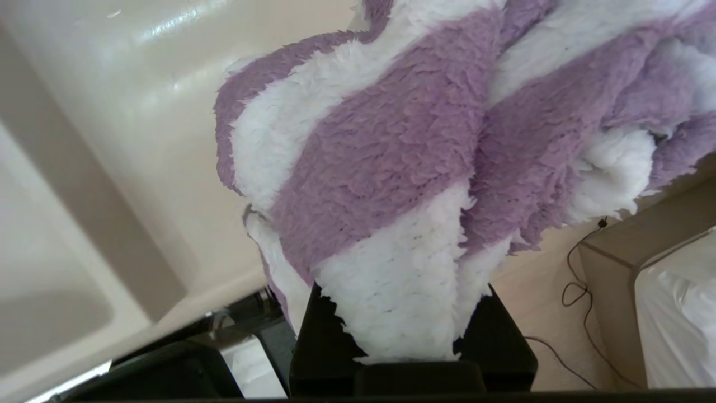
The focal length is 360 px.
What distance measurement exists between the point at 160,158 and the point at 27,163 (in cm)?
7.8

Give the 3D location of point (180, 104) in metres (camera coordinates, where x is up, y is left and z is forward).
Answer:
(0.074, 0.135, 0.269)

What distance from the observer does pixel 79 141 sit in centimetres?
26.4

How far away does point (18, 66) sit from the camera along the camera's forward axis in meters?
0.242

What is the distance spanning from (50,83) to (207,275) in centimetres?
18.1

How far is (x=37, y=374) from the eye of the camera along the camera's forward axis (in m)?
0.261

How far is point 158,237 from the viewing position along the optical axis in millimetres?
297

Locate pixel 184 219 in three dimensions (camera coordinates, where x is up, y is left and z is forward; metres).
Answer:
(-0.013, 0.145, 0.295)

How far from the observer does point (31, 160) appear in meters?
0.223

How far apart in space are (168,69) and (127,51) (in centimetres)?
2.8

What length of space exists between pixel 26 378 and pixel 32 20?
253mm

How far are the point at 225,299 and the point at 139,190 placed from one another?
0.116 m

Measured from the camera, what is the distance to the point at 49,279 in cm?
32.3

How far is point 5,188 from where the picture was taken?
297mm

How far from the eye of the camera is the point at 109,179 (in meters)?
0.278

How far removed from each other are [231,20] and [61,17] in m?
0.112

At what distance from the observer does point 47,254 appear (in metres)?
0.315

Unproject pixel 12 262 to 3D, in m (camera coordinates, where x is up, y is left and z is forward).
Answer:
(-0.054, 0.311, 0.319)
